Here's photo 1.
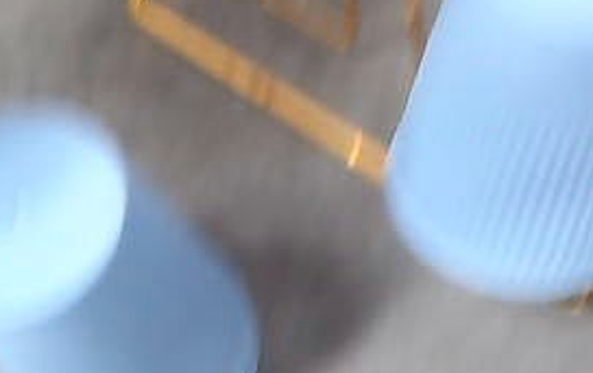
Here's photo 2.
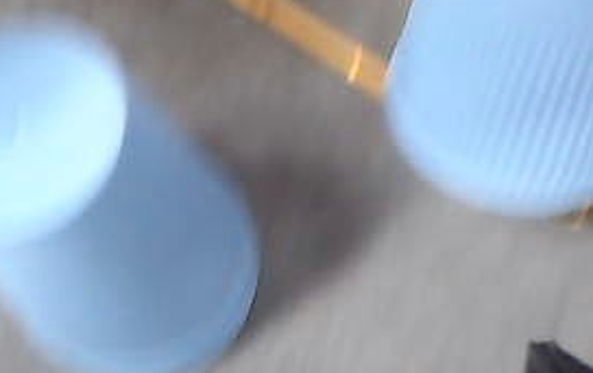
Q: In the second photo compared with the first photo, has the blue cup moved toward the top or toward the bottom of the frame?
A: toward the top
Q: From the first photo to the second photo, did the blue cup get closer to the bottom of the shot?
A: no
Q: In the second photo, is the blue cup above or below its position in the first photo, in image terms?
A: above
